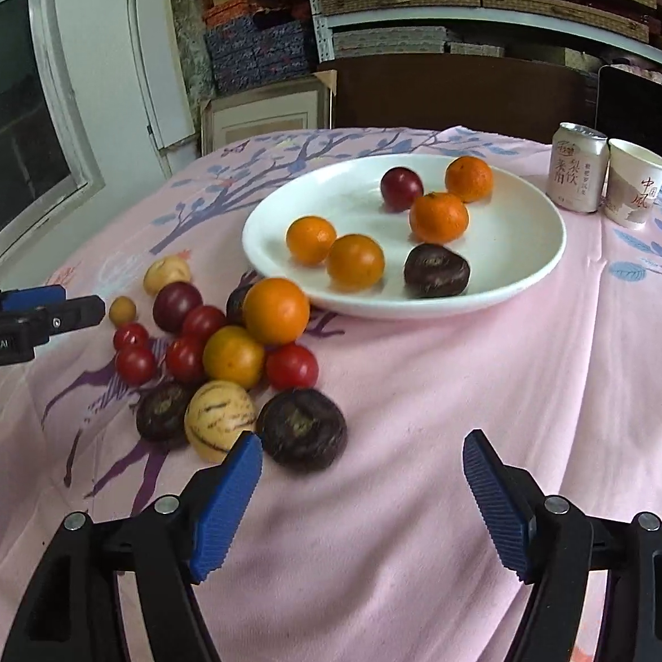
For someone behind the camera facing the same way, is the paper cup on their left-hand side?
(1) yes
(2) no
2
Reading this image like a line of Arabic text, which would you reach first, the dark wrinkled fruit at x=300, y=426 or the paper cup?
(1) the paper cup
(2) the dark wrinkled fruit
1
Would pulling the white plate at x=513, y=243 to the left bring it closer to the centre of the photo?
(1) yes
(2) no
1
